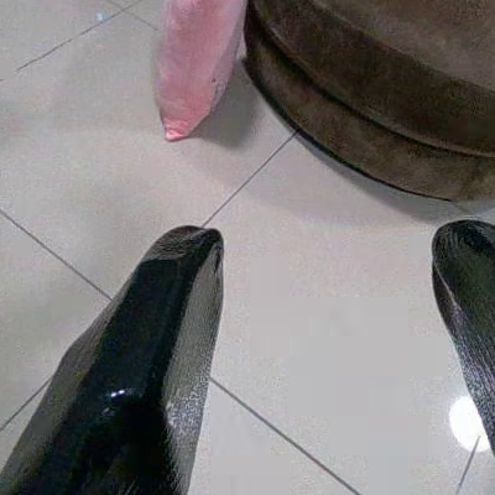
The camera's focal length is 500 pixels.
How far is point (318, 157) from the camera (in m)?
1.01
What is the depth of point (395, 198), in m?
0.97
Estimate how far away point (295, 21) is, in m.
0.84
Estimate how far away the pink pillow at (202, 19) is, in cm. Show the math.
Physical span: about 13.0 cm
Endpoints: (165, 14), (242, 26)
Apparent span = sqrt((242 - 165)^2 + (26 - 14)^2) = 78 px
Depth = focal length * physical span / apparent span = 500 * 13.0 / 78 = 83.3 cm
